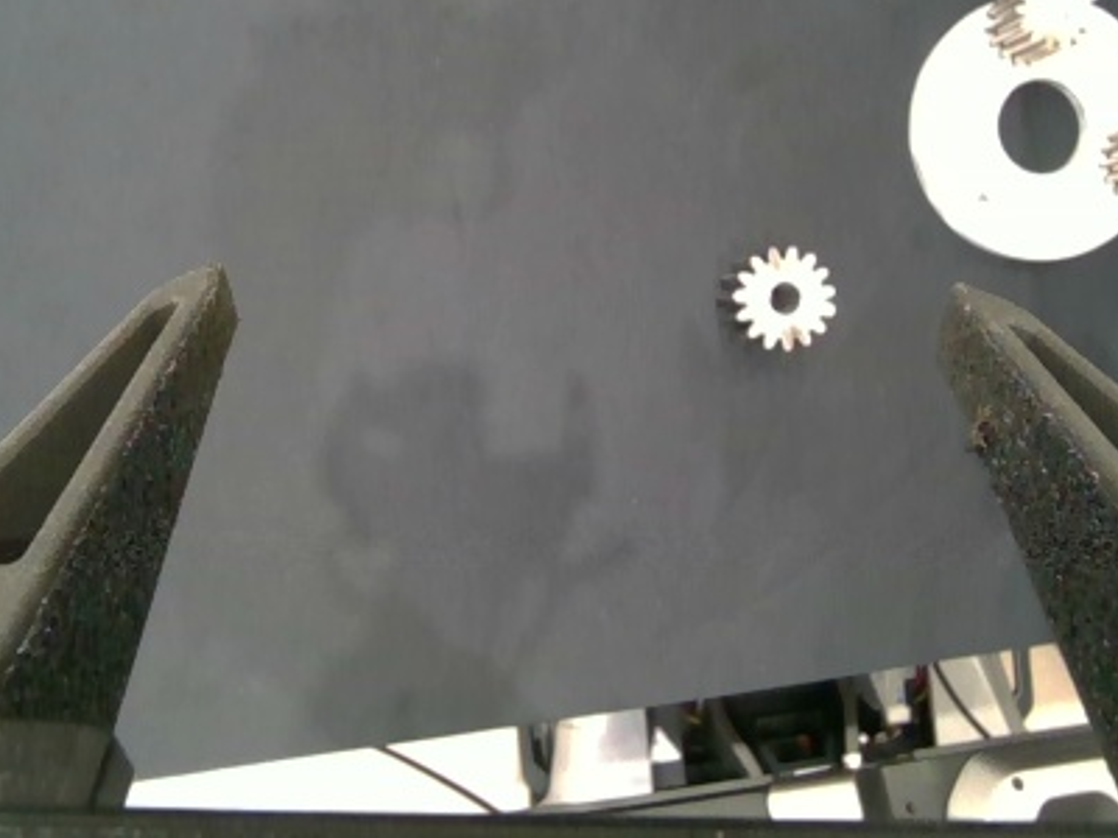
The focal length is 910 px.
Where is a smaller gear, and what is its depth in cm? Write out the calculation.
Position in the image: (781, 294)
Edges: (733, 298), (831, 298)
Span in the image = 831 - 733 = 98 px
Actual span ≈ 4.8 cm
Distance = focal length · actual span / span in the image = 910 · 4.8 / 98 = 44.6 cm
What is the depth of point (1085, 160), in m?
0.478
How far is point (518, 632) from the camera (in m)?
0.461
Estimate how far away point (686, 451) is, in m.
0.467
